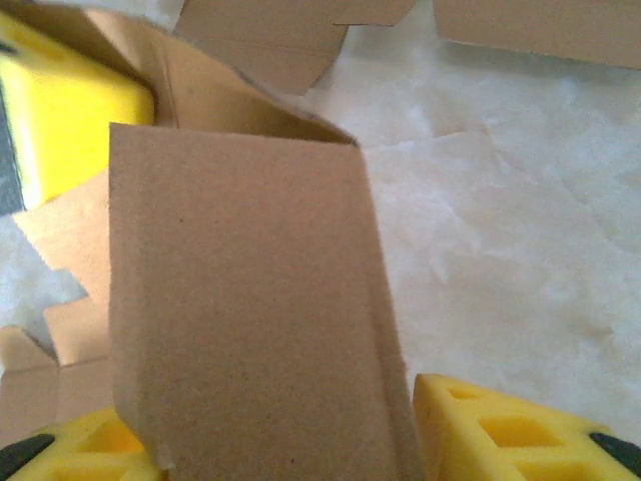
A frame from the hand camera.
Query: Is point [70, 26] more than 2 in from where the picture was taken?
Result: yes
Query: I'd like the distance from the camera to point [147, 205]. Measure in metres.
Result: roughly 0.063 m
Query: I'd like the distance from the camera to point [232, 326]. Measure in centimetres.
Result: roughly 6.3 cm
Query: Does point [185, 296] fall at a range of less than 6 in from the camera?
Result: yes
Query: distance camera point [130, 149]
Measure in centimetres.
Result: roughly 6.5 cm
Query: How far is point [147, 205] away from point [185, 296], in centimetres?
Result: roughly 1.6 cm
